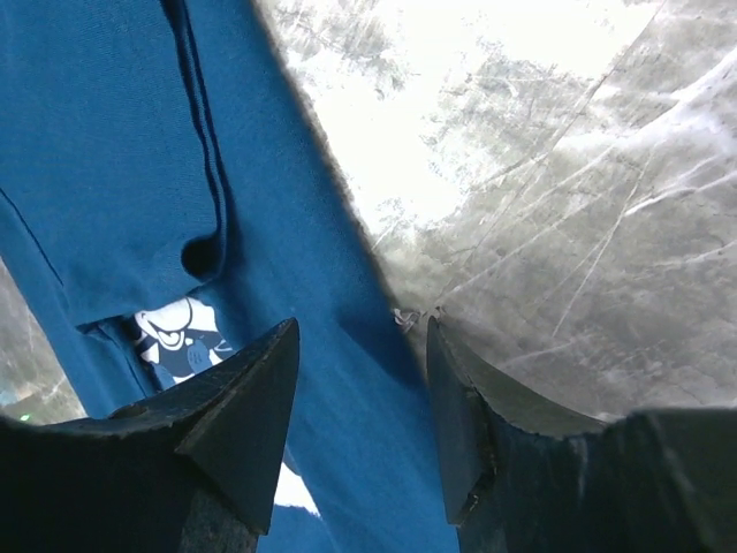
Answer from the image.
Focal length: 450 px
1. Depth-wise, how much farther is point (247, 123) than point (252, 502)?
2.1 in.
2. Depth-wise, how much farther is point (291, 158) than point (268, 395)?
1.5 in.
3. Could you estimate how far point (477, 346) is from the camera?
5.7 in.
4. How far does the camera sit from point (515, 339)?
5.4 in.
